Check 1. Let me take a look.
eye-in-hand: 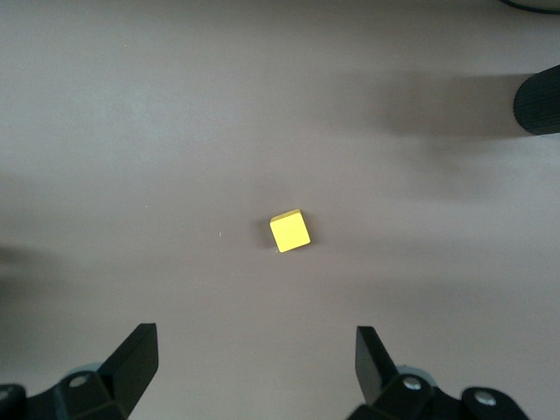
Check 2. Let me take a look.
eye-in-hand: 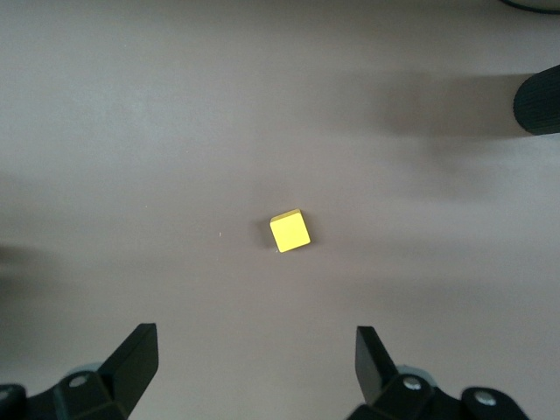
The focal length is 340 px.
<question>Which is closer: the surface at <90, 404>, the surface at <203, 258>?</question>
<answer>surface at <90, 404></answer>
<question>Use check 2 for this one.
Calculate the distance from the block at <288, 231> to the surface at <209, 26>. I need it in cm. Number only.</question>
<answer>34.0</answer>
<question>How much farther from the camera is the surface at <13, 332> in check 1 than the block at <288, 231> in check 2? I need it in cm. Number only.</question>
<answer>8.5</answer>
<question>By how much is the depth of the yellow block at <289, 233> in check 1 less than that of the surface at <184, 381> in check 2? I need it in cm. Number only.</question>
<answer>9.3</answer>
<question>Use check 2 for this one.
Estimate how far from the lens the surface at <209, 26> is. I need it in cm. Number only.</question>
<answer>52.0</answer>
